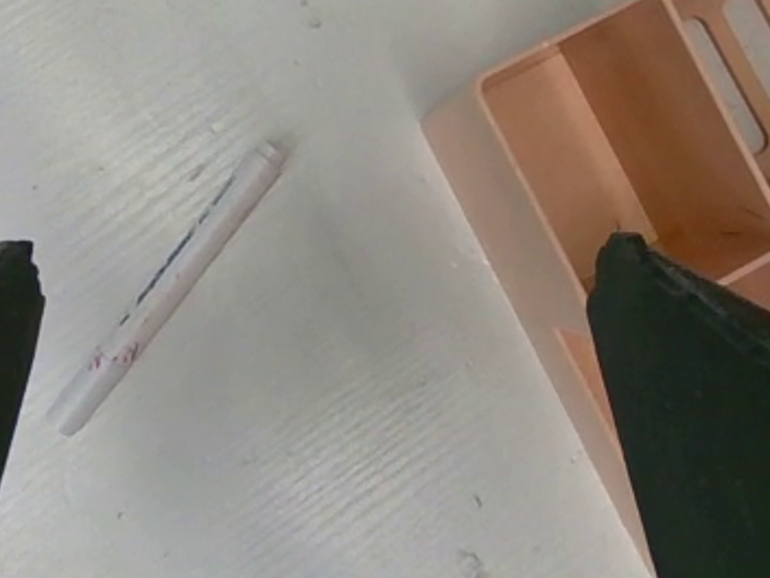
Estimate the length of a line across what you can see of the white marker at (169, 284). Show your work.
True size ≈ 12.3 cm
Edge pixels: (59, 427), (276, 147)
Apparent size = √((276 - 59)² + (427 - 147)²) = 354 px
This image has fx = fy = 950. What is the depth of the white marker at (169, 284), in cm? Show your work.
Depth = focal length × true size / apparent size = 950 × 12.3 / 354 = 33.0 cm
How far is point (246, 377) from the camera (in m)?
0.34
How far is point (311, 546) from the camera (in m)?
0.33
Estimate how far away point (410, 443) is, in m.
0.34
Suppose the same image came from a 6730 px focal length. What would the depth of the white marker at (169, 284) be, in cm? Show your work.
Depth = focal length × true size / apparent size = 6730 × 12.3 / 354 = 233.8 cm
